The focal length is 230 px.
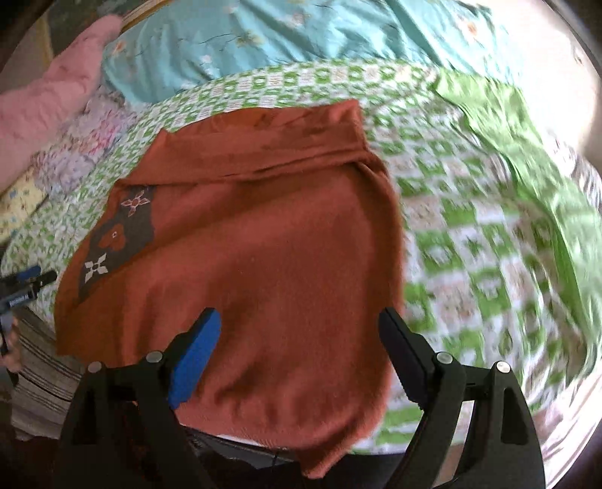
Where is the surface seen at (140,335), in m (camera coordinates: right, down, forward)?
(-0.153, 0.084, 0.177)

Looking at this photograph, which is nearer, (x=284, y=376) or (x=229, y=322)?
(x=284, y=376)

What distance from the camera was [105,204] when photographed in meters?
0.371

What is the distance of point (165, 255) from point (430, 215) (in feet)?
0.963

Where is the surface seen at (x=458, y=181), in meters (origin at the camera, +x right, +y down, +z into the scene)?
(0.216, -0.090, 0.249)

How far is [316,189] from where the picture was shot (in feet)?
0.854

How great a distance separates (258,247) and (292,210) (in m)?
0.055

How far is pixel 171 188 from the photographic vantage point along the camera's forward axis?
326 millimetres

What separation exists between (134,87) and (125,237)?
654 mm

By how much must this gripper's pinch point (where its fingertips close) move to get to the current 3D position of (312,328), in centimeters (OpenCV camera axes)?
(1.0, 2.6, 4.5)

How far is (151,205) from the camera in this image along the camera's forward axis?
31.3 cm

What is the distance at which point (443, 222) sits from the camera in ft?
0.700

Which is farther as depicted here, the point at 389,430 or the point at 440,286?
the point at 440,286

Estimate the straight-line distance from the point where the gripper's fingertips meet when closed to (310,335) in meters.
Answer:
0.053

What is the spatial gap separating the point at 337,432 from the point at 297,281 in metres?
0.128

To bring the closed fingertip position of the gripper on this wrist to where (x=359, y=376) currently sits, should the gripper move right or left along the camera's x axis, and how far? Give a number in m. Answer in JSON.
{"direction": "right", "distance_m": 0.043}

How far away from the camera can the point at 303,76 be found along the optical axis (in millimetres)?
467

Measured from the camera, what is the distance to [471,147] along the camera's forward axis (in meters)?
0.292

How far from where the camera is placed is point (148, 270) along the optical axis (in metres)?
0.215

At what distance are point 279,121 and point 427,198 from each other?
0.313 meters

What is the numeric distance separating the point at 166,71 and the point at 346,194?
0.709 m

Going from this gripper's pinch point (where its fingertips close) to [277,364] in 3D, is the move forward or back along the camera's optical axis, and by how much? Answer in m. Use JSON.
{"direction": "forward", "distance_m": 0.031}

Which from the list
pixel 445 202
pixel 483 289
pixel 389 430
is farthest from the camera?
pixel 445 202

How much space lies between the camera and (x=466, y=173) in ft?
0.840

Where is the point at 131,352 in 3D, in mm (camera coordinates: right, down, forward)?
(-160, 100, 164)

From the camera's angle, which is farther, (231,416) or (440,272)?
(440,272)

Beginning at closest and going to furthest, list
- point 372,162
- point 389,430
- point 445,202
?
point 389,430 → point 445,202 → point 372,162
